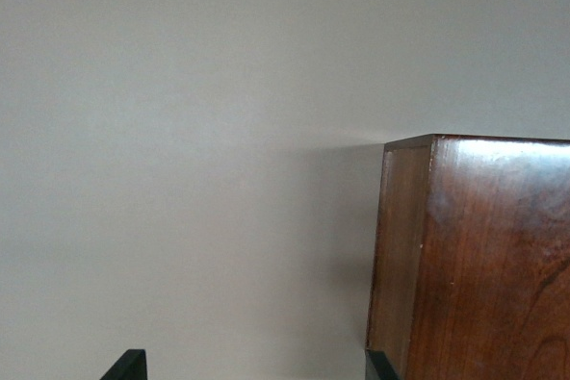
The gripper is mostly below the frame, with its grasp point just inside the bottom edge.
The box at pixel (x=478, y=284) on the left side of the tool? -> No
Report the distance the box at pixel (x=478, y=284) lies ahead of the fingertips along the gripper's heading. -> 0.225 metres
